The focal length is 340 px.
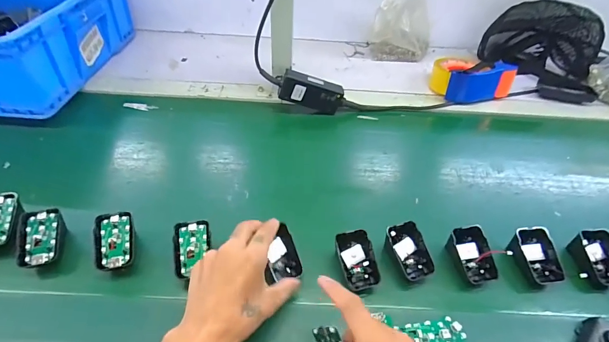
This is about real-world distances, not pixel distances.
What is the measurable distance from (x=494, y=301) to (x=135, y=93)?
27.75 inches

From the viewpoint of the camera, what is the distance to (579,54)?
0.787 metres

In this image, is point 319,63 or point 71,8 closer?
point 71,8

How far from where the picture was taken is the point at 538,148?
0.821 metres

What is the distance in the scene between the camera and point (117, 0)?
2.587ft

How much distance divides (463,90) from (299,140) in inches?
13.68

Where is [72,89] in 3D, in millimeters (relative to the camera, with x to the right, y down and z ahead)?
(-436, -153, 643)

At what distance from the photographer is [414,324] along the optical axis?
37.9 centimetres

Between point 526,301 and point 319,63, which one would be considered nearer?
point 526,301

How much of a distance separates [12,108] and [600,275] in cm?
92.2

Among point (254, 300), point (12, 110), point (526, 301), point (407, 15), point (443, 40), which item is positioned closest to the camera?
point (254, 300)

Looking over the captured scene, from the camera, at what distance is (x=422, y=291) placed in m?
0.434

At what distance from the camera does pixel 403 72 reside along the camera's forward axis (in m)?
0.775

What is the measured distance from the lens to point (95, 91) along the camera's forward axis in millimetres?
670

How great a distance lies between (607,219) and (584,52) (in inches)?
17.40

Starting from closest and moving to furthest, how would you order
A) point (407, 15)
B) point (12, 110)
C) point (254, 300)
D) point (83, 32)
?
point (254, 300)
point (12, 110)
point (83, 32)
point (407, 15)

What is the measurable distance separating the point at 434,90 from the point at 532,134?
11.40 inches

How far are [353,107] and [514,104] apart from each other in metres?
0.362

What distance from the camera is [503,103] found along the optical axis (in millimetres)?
728

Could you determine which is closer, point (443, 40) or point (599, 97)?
point (599, 97)

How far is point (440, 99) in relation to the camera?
0.702 metres

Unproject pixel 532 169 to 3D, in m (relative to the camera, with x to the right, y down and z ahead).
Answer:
(0.389, -0.003, 0.583)

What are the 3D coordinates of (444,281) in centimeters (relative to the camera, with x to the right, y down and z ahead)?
(17.9, 14.2, 43.8)
